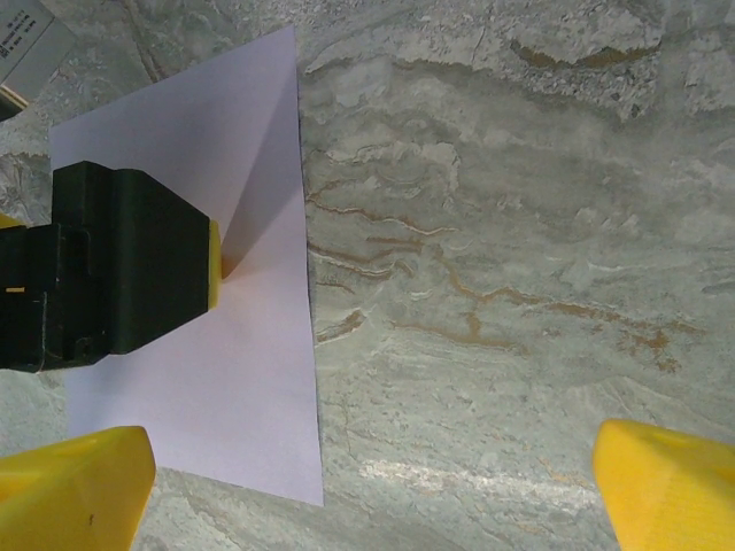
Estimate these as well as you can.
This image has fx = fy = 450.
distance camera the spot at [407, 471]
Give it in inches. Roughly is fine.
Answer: 6 inches
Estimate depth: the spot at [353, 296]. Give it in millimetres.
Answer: 171 millimetres
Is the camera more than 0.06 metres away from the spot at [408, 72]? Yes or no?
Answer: yes
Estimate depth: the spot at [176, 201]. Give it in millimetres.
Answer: 158 millimetres
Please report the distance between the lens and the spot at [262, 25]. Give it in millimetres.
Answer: 189 millimetres
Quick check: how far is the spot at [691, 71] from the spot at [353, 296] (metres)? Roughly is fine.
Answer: 0.12 metres
